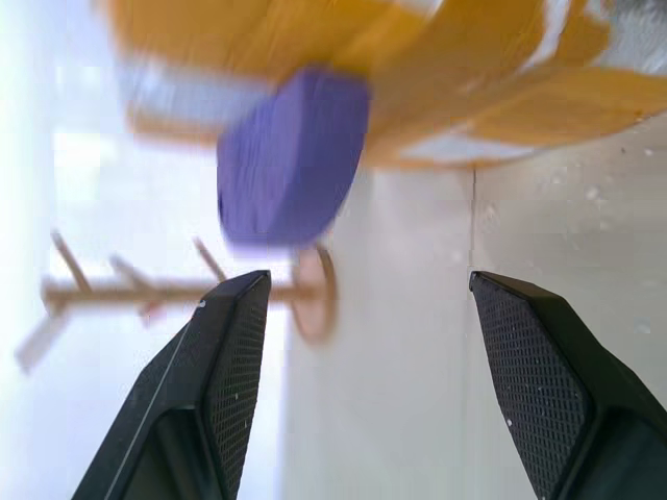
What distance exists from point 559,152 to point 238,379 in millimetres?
199

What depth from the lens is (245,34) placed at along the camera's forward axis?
0.271ft

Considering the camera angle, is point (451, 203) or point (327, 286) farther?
point (327, 286)

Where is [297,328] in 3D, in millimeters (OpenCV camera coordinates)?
(-47, 103, 548)

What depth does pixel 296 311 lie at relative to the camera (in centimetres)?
54.7

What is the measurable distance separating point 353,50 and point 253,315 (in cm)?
6.1

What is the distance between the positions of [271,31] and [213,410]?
0.071 meters

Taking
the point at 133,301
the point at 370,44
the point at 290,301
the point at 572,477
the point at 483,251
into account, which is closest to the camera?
the point at 572,477

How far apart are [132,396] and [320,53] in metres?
0.076

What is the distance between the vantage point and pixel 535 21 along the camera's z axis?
0.283 feet

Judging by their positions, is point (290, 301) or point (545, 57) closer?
point (545, 57)

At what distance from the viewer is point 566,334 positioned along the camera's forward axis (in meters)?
0.071

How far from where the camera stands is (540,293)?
83 millimetres

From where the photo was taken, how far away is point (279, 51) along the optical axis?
3.48 inches

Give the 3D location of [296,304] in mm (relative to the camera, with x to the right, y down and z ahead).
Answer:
(-48, 70, 543)

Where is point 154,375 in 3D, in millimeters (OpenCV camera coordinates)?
(-28, 20, 64)

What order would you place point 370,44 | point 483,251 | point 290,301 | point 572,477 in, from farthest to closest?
point 290,301, point 483,251, point 370,44, point 572,477

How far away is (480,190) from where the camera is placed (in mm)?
253

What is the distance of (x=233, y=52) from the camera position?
0.293 feet

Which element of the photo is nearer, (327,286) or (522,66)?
(522,66)

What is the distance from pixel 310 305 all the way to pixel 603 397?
452 millimetres

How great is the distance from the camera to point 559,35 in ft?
0.302

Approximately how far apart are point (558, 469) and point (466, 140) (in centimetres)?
13.6
